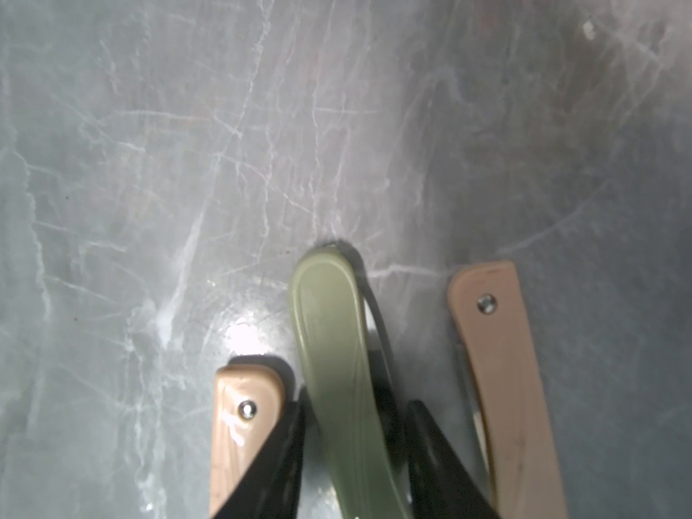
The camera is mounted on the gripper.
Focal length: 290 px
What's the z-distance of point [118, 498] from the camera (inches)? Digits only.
3.8

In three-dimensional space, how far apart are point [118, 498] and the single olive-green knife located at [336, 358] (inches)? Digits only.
3.3

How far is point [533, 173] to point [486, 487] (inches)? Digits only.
3.8

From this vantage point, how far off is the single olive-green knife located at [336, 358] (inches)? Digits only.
3.4

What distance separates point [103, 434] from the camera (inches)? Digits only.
3.8

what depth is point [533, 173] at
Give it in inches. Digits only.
3.7

